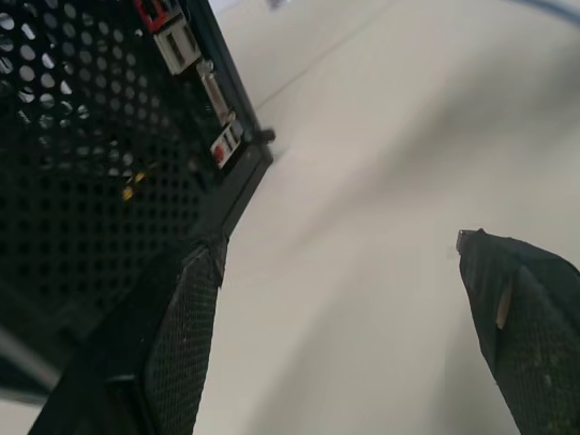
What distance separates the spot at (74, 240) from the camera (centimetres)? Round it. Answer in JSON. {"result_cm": 16}
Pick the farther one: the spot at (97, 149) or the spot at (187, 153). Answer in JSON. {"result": "spot at (187, 153)"}
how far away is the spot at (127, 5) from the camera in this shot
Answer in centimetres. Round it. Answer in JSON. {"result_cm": 18}
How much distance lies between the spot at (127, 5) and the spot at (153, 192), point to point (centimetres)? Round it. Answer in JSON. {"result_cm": 8}
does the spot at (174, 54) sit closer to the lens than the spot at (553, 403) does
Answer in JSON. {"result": false}
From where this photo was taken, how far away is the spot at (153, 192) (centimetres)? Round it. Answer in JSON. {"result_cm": 20}
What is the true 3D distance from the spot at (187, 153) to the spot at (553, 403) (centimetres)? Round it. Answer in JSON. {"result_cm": 19}
